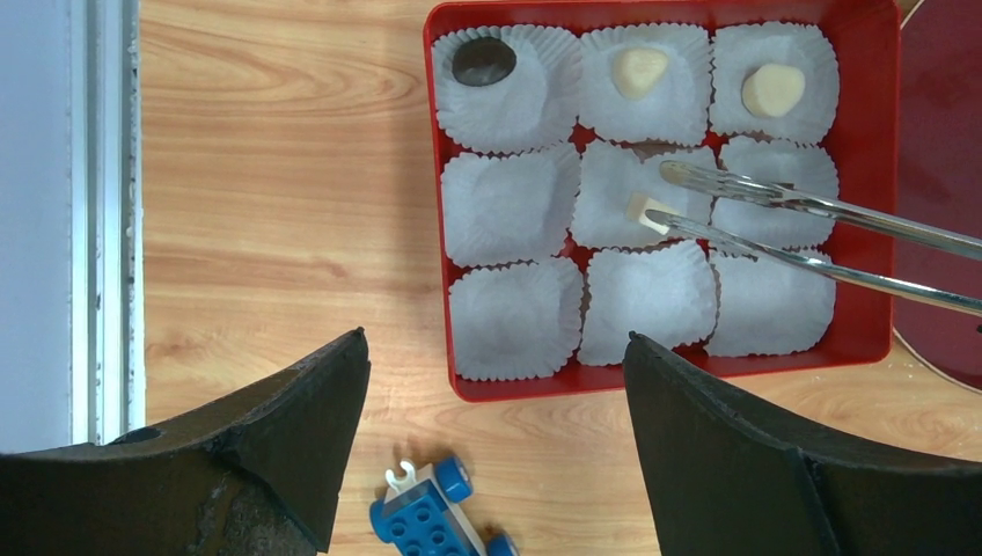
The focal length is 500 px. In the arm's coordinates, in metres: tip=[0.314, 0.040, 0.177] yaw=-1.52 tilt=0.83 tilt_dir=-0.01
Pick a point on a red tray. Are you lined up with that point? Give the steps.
Red tray: at (867, 31)
Where the gripper would land if it went straight down: (478, 296)
Offset right in the picture ≈ 0.213 m
Offset up in the picture ≈ 0.152 m
Picture right, in the arm's axes = (cos(yaw), sin(yaw)) = (cos(-1.52), sin(-1.52)) = (0.051, -0.999)
Picture up, in the arm's axes = (-sin(yaw), cos(yaw)) = (0.999, 0.051)
Move = offset right · picture right + offset up · picture up = 0.213 · (0.051, -0.999) + 0.152 · (0.999, 0.051) = (0.163, -0.205) m
New position = tip + move = (0.314, 0.040) + (0.163, -0.205) = (0.477, -0.165) m
Distance to move = √(0.163² + (-0.205)²) = 0.262 m
Lined up (within 0.02 m)? 0.262 ≥ 0.02, so no
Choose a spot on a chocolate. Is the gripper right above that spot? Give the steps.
Chocolate: at (485, 58)
Where the gripper would land if it went straight down: (478, 296)
Offset right in the picture ≈ 0.002 m
Offset up in the picture ≈ 0.135 m
Picture right, in the arm's axes = (cos(yaw), sin(yaw)) = (cos(-1.52), sin(-1.52)) = (0.051, -0.999)
Picture up, in the arm's axes = (-sin(yaw), cos(yaw)) = (0.999, 0.051)
Move = offset right · picture right + offset up · picture up = 0.002 · (0.051, -0.999) + 0.135 · (0.999, 0.051) = (0.135, 0.005) m
New position = tip + move = (0.314, 0.040) + (0.135, 0.005) = (0.449, 0.045) m
Distance to move = √(0.135² + 0.005²) = 0.135 m
Lined up (within 0.02 m)? 0.135 ≥ 0.02, so no
